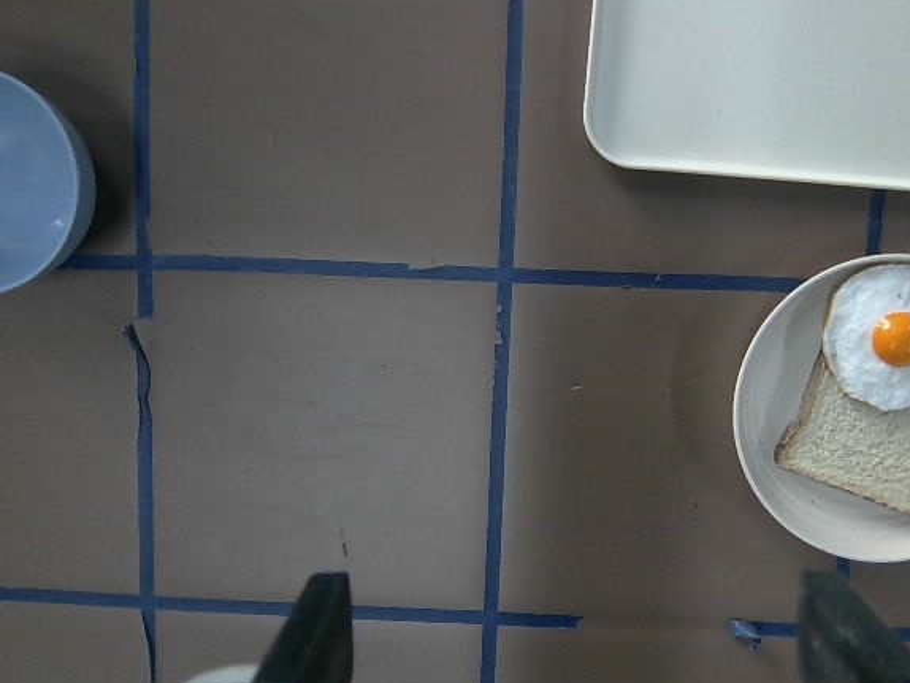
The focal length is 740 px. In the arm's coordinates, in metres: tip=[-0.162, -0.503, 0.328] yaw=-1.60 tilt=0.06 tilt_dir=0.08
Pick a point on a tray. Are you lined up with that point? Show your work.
Tray: pixel (853, 64)
Spot straight below the gripper: (537, 385)
Error right in the image ≈ 0.207 m
Error up in the image ≈ 0.203 m
Image right, in the arm's axes = (cos(yaw), sin(yaw)) = (cos(-1.60), sin(-1.60)) = (-0.029, -1.000)
Image up, in the arm's axes = (-sin(yaw), cos(yaw)) = (1.000, -0.029)
Move = error right × image right + error up × image up = 0.207 × (-0.029, -1.000) + 0.203 × (1.000, -0.029) = (0.197, -0.213) m
New position = tip + move = (-0.162, -0.503) + (0.197, -0.213) = (0.035, -0.716) m
Length of the move = √(0.197² + (-0.213)²) = 0.290 m
Lined up (within 0.02 m)? 0.290 ≥ 0.02, so no
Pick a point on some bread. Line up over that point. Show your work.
Bread: pixel (890, 458)
Spot straight below the gripper: (537, 385)
Error right in the image ≈ 0.227 m
Error up in the image ≈ -0.051 m
Image right, in the arm's axes = (cos(yaw), sin(yaw)) = (cos(-1.60), sin(-1.60)) = (-0.029, -1.000)
Image up, in the arm's axes = (-sin(yaw), cos(yaw)) = (1.000, -0.029)
Move = error right × image right + error up × image up = 0.227 × (-0.029, -1.000) + (-0.051) × (1.000, -0.029) = (-0.058, -0.226) m
New position = tip + move = (-0.162, -0.503) + (-0.058, -0.226) = (-0.220, -0.729) m
Length of the move = √((-0.058)² + (-0.226)²) = 0.233 m
Lined up to begin with (within 0.02 m)? 0.233 ≥ 0.02, so no
